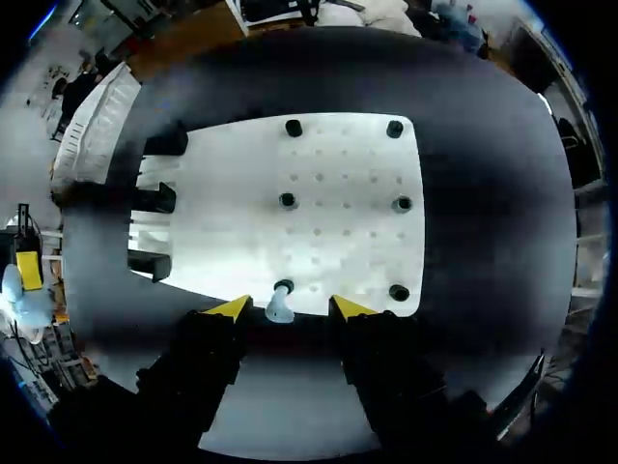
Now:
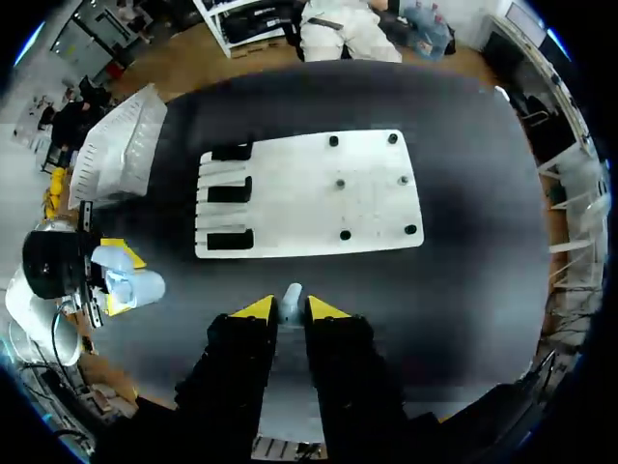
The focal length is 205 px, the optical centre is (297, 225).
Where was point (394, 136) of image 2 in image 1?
[397, 126]
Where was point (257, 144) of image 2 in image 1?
[196, 133]
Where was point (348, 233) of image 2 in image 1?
[290, 282]
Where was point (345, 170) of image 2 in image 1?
[304, 177]
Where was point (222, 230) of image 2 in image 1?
[149, 242]
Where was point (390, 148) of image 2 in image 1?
[389, 144]
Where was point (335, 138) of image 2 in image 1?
[296, 124]
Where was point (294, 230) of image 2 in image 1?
[217, 261]
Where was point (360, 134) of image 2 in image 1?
[342, 119]
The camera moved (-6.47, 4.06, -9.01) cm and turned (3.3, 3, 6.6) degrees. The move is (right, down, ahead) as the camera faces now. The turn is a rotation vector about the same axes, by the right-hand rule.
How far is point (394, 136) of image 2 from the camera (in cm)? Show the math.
Match in image 1: (397, 126)
Lens distortion: too large to triangulate
Estimated depth ≈ 23.2 cm
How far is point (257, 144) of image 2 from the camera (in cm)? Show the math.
Match in image 1: (196, 133)
Lens distortion: too large to triangulate
Estimated depth ≈ 26.6 cm
